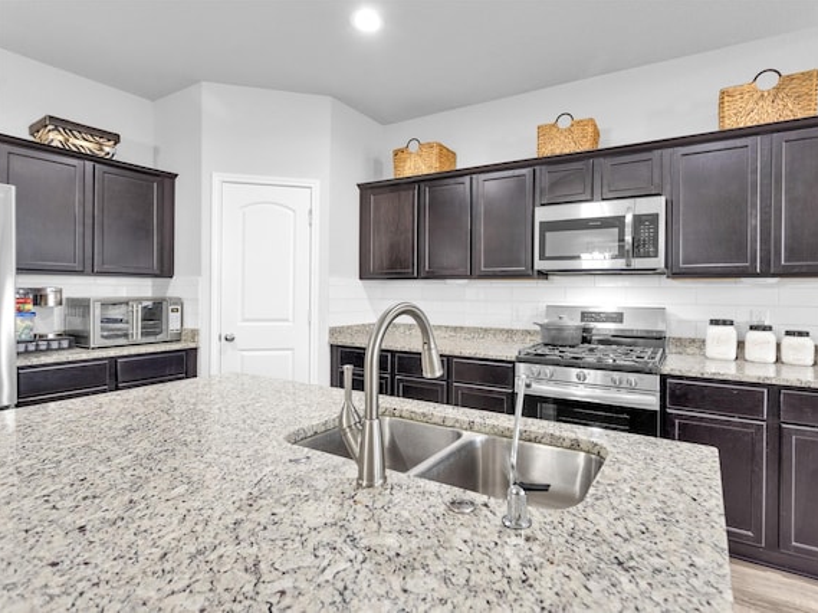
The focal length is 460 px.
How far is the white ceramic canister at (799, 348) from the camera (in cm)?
248.6
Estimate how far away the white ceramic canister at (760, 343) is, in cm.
256.4
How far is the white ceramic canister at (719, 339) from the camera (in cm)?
267.6
